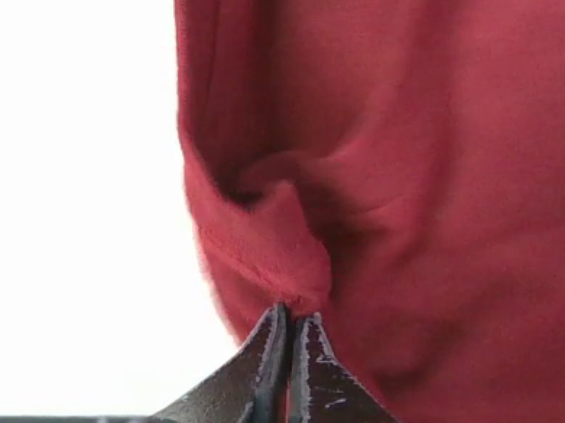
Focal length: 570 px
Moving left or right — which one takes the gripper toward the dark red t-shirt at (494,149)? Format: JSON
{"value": "right"}
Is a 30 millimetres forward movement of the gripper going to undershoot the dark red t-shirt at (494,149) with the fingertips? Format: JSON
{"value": true}
